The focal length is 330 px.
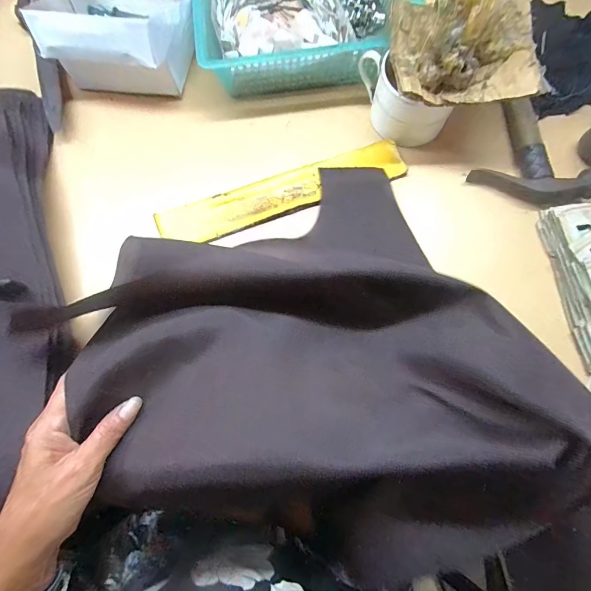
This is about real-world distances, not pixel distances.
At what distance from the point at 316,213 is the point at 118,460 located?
28.2cm

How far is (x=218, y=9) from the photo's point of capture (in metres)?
0.380

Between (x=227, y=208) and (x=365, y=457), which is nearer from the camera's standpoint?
(x=365, y=457)

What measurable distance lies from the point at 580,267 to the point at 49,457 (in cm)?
47.5

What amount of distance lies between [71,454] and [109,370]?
0.197ft

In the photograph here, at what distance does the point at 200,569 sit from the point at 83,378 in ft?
0.792

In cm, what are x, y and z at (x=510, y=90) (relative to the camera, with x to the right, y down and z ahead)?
(20.2, -19.2, 31.1)

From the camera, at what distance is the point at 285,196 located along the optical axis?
0.355m

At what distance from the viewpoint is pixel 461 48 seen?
11.44 inches

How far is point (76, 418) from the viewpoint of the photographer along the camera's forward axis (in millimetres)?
240

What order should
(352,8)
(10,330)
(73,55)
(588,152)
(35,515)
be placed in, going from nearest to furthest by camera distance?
(35,515), (10,330), (73,55), (588,152), (352,8)

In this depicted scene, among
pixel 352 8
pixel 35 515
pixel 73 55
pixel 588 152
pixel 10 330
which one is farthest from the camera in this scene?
pixel 352 8

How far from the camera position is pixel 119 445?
249 mm

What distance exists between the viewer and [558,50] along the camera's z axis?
0.418 m

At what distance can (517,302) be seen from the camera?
1.122 feet

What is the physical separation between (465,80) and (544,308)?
0.776 feet

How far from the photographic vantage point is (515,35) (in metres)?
0.319

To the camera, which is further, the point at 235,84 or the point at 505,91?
the point at 235,84

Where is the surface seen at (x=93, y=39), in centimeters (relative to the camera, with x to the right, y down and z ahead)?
(-20.0, -25.3, 32.8)

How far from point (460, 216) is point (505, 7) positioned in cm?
20.2

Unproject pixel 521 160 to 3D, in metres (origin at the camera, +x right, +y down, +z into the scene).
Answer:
(0.252, -0.150, 0.369)

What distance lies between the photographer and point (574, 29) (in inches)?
16.83

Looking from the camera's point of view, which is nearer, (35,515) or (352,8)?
(35,515)
